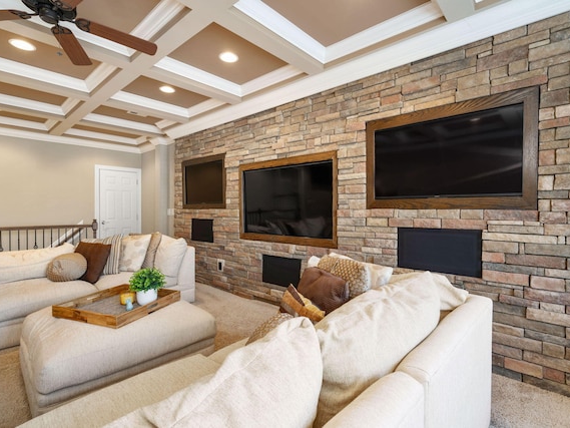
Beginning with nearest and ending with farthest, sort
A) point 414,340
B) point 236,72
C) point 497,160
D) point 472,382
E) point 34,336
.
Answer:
point 414,340 < point 472,382 < point 34,336 < point 497,160 < point 236,72

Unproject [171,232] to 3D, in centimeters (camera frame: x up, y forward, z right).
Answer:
(-34, 569, -218)

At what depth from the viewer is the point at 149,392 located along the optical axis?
1200 mm

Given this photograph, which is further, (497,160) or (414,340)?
(497,160)

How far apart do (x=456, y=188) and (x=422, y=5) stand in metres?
1.43

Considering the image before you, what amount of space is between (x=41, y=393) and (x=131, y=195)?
18.5 ft

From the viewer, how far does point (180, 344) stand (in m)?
2.04

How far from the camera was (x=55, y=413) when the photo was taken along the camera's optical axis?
1.08 metres

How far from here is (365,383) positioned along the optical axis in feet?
2.82

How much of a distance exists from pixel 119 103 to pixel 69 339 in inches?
128

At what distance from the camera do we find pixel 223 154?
4.43 m

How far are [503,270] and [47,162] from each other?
7.02 m

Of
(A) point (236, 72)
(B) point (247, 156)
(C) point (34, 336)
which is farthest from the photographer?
(B) point (247, 156)

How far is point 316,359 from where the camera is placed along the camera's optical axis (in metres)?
0.80

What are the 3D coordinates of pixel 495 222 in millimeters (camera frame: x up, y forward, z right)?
(-59, 2258, 1565)

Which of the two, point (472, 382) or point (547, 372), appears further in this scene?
point (547, 372)

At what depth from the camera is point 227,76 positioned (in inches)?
135

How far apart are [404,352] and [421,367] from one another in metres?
0.12

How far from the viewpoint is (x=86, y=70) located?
3.27m

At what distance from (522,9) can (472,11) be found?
309mm

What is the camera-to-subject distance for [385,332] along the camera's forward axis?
100cm

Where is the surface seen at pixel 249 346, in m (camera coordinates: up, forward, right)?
(-0.34, 0.77, -0.09)
